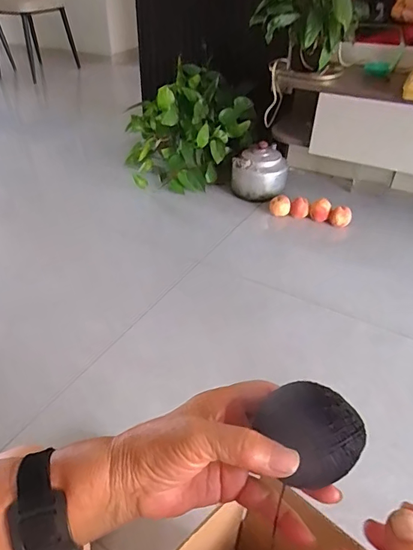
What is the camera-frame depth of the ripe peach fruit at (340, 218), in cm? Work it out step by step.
Opposite edges: (329, 216), (352, 216)
True size across the view ≈ 7.7 cm
Apparent size = 352 − 329 = 23 px
Focal length ≈ 430 px
Depth = focal length × true size / apparent size = 430 × 7.7 / 23 = 144.0 cm
